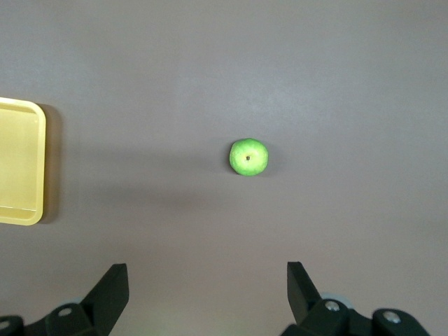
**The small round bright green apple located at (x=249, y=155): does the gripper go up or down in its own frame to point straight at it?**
In the tool frame, pointing straight at the small round bright green apple located at (x=249, y=155) requires the gripper to move up.

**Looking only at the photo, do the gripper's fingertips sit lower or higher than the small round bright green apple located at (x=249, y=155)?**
The gripper's fingertips are lower in the photo.

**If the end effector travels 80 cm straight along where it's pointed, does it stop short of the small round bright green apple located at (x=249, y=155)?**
no

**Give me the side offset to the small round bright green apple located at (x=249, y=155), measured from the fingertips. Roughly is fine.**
For the small round bright green apple located at (x=249, y=155): 6 cm to the right.

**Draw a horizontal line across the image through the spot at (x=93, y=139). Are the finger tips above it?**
No.

